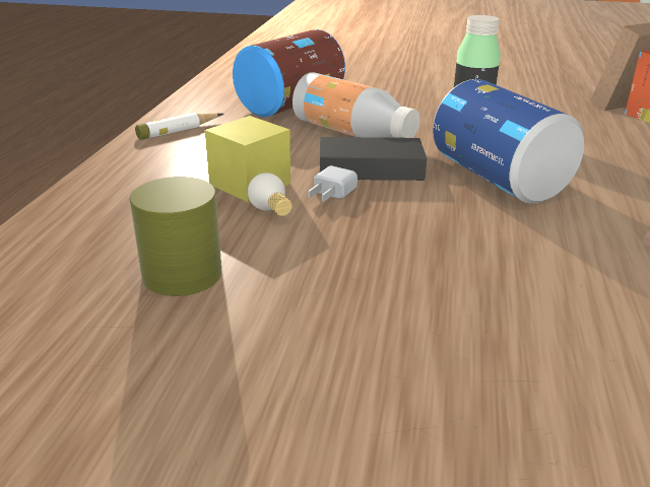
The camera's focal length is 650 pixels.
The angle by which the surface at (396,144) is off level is 0 deg.
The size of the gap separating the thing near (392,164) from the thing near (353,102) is 0.9 cm.
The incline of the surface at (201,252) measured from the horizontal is 90 deg.
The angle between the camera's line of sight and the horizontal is 30 deg.
